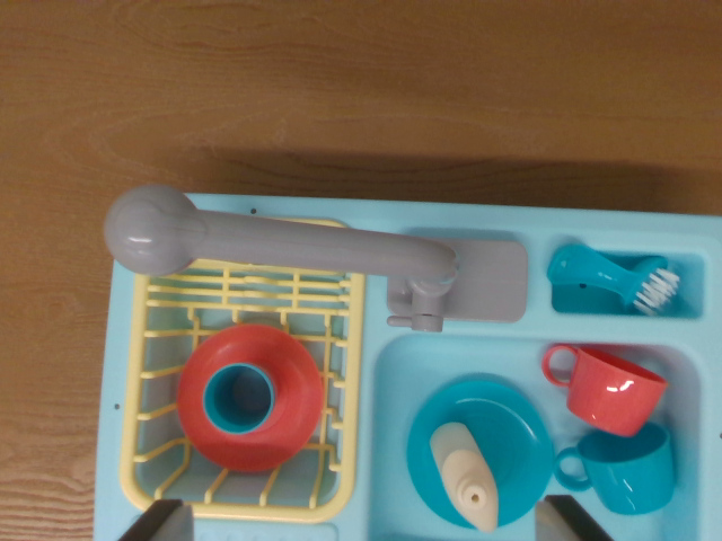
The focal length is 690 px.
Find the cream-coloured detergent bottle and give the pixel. (465, 476)
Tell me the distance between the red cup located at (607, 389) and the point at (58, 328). About 40 cm
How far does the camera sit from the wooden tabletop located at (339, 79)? About 54 cm
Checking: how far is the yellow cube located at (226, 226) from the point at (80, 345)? Not visible
